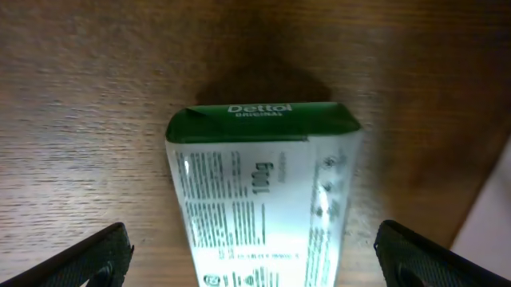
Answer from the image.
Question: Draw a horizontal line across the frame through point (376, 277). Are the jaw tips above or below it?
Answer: The jaw tips appear above point (376, 277) in the frame.

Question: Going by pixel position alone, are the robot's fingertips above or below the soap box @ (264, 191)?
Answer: The robot's fingertips appear below the soap box @ (264, 191) in the image.

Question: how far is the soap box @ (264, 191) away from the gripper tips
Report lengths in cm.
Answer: 2.8 centimetres in a straight line.

